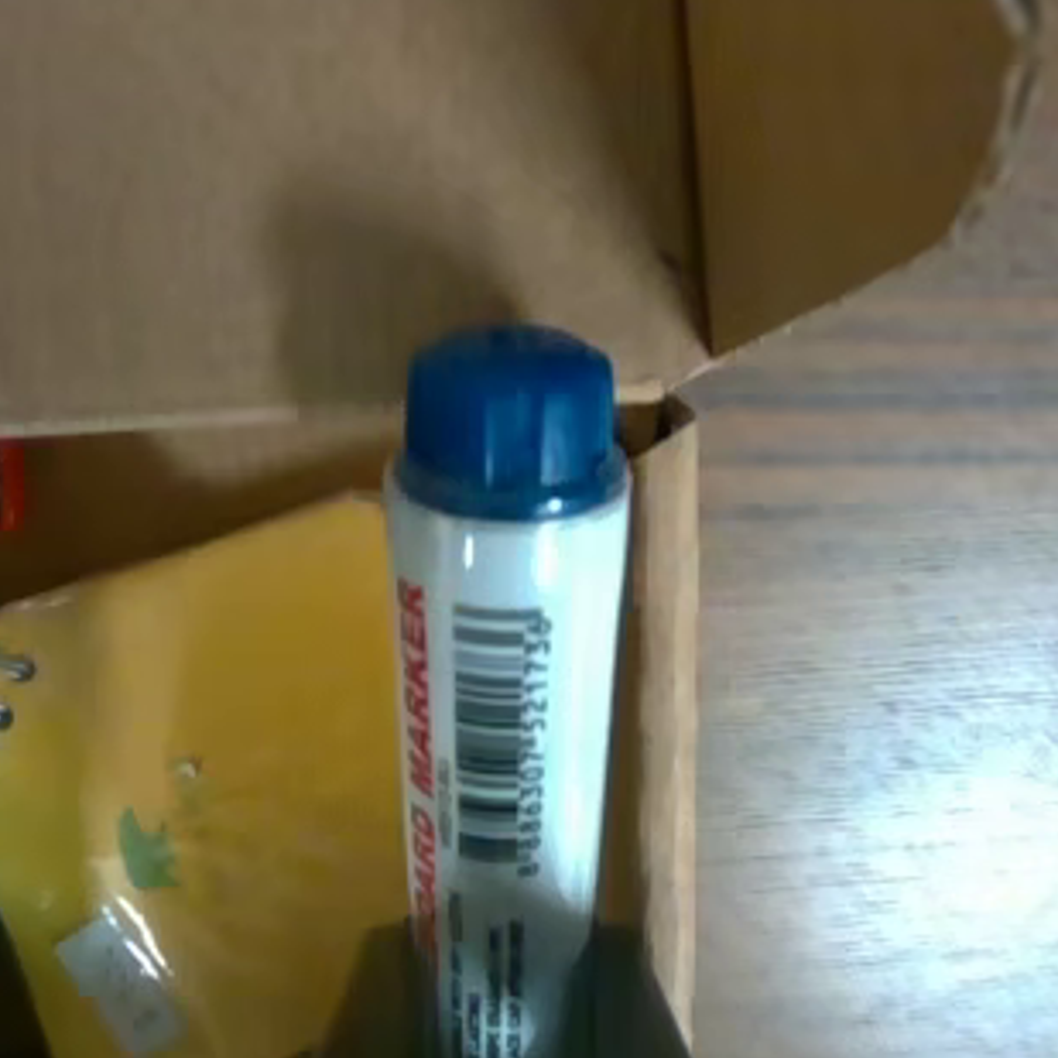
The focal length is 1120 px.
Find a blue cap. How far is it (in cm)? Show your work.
Pixel: (511, 457)
Edges: (405, 422), (614, 422)
Apparent span = 614 - 405 = 209 px
Actual span ≈ 1.3 cm
Depth = focal length · actual span / apparent span = 1120 · 1.3 / 209 = 7.0 cm
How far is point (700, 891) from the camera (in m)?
0.21
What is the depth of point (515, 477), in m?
0.07
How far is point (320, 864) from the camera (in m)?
0.17
